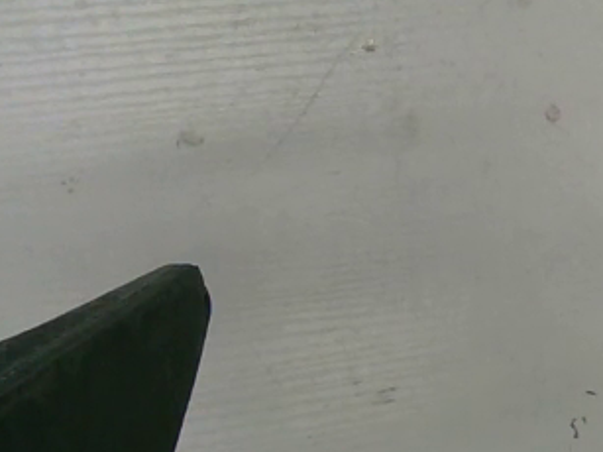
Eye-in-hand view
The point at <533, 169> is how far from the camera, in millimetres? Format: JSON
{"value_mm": 325}
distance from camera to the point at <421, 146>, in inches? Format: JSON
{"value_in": 12.5}
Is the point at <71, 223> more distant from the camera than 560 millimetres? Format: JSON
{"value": false}
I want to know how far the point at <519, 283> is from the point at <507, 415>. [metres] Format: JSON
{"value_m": 0.054}
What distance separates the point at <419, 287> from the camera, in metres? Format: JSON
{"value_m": 0.326}
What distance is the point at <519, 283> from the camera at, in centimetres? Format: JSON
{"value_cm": 33.1}
